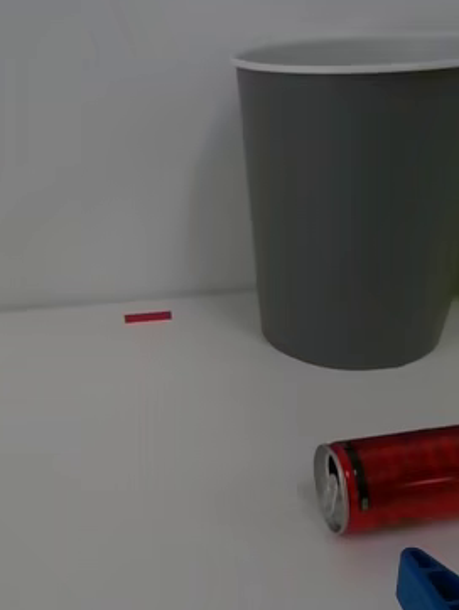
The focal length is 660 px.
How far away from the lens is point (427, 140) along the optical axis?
45.5cm

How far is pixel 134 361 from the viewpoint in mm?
567

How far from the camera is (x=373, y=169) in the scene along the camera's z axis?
18.25 inches

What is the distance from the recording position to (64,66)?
1.918 feet

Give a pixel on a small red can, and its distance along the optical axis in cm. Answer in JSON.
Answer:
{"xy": [415, 474], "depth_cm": 36.3}

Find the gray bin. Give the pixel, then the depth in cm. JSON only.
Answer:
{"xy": [367, 196], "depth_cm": 47.4}

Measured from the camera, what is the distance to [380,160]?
0.460m

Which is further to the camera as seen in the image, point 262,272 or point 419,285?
point 262,272

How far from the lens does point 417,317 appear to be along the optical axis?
1.743ft

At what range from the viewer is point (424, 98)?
44.0cm

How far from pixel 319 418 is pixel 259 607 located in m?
0.181

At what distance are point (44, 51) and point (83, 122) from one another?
0.065m

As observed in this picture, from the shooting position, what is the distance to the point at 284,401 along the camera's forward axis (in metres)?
0.506

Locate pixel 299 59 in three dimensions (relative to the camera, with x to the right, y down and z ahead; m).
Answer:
(0.057, -0.204, 0.593)

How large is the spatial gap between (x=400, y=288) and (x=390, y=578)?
0.754 feet

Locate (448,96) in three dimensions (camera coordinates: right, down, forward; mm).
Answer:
(134, -127, 444)

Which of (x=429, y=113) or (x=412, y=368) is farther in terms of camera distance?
(x=412, y=368)

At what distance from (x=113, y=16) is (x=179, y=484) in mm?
394

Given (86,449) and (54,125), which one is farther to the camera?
(54,125)
